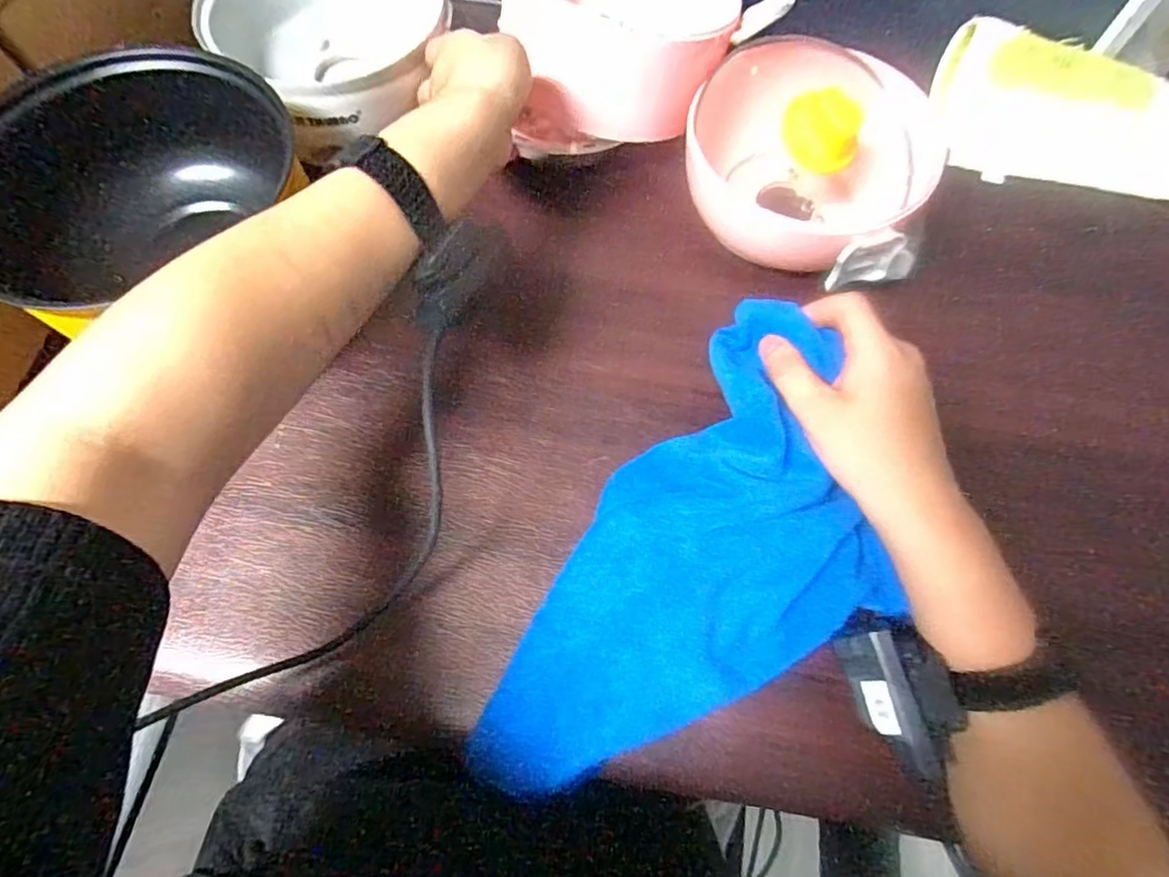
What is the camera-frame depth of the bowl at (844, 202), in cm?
41.9
